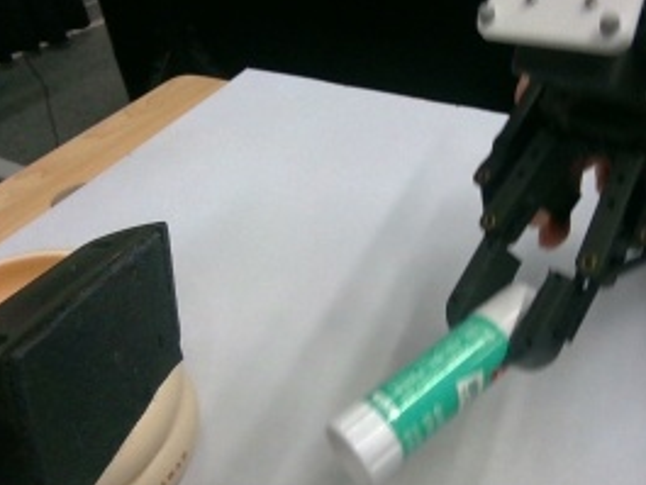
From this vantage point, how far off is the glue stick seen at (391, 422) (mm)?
175
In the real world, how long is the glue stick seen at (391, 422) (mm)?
79
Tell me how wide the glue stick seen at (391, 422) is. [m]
0.022
